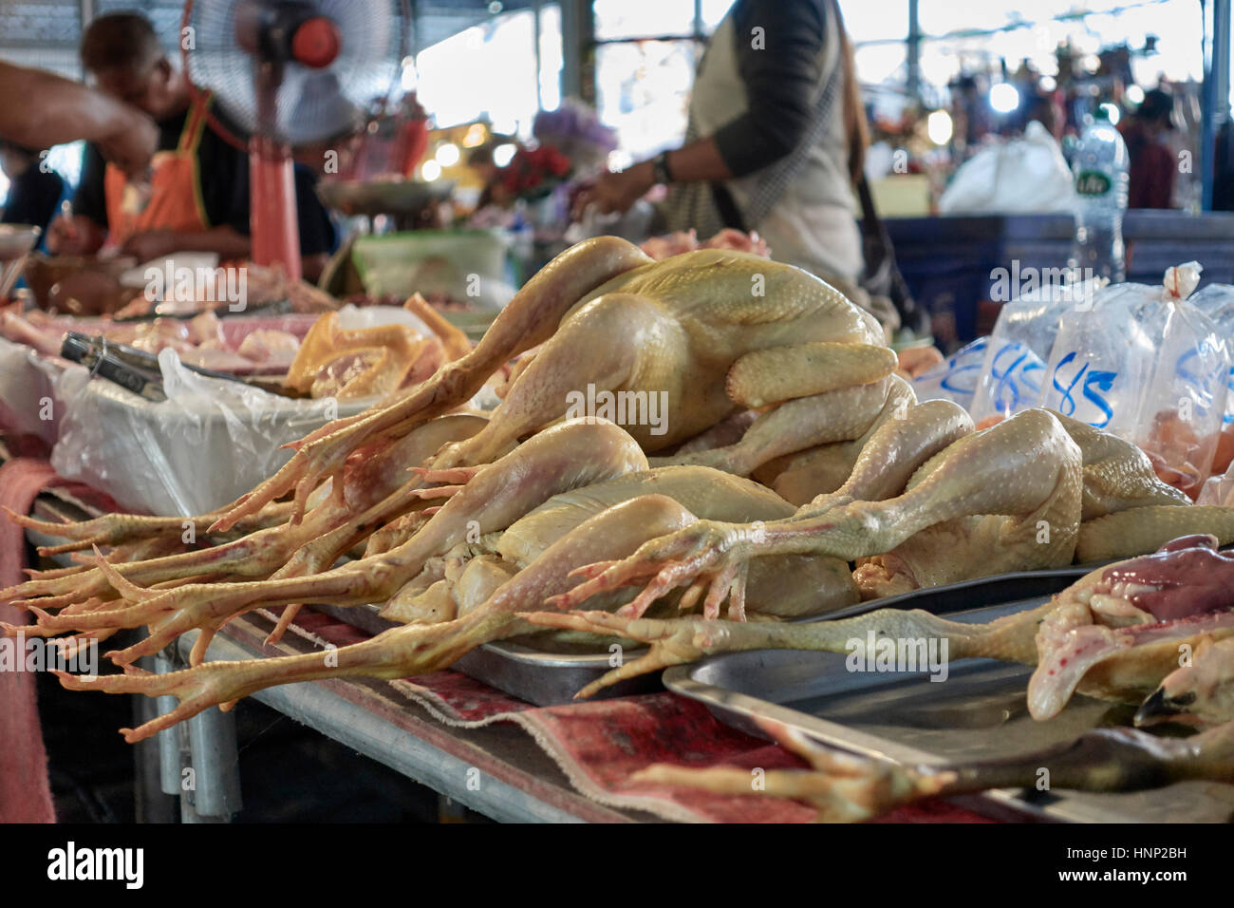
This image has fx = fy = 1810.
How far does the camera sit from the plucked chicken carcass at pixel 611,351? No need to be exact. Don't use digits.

one hundred two centimetres

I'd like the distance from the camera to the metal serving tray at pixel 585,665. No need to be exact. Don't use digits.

eighty-six centimetres

